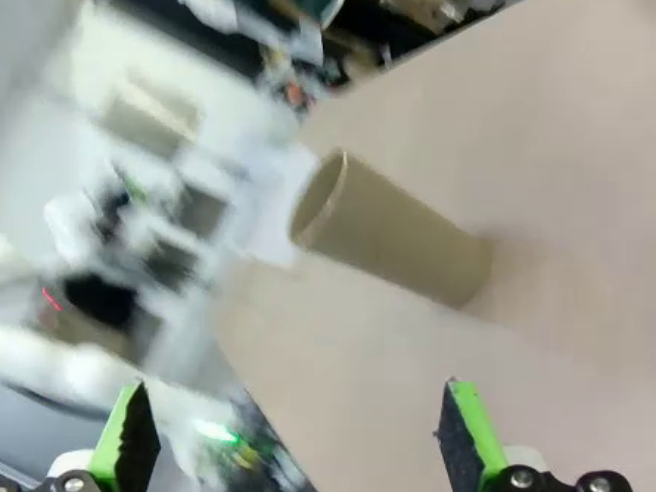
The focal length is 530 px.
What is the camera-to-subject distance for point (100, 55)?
3823mm

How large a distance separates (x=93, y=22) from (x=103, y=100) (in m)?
0.669

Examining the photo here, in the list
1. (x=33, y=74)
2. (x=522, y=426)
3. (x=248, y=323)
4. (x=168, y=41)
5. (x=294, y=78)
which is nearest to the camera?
(x=522, y=426)

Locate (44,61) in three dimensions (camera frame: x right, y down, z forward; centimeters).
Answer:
(-222.4, -147.0, 365.7)

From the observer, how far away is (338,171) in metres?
0.434

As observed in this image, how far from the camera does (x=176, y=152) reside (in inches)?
162.49

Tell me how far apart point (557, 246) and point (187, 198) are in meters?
4.042

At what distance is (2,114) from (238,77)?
76.42 inches

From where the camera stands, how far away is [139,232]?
13.304 ft

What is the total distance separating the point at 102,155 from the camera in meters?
3.911

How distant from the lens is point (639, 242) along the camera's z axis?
0.312 metres

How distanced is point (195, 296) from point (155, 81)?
1.784m

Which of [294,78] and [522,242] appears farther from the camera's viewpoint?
[294,78]

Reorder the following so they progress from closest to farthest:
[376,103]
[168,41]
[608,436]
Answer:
[608,436] → [376,103] → [168,41]

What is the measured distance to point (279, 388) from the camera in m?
0.725

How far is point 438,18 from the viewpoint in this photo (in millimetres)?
2433

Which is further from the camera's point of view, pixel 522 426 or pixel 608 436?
pixel 522 426

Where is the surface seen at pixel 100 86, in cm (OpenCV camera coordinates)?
(-178.6, -127.0, 385.5)

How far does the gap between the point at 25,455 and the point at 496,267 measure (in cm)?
465.8

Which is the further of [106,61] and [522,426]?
[106,61]

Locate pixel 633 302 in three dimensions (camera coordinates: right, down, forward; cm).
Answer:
(19.2, 3.6, 29.9)

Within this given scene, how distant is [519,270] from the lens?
41.0 cm

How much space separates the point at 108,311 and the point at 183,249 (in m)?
0.784
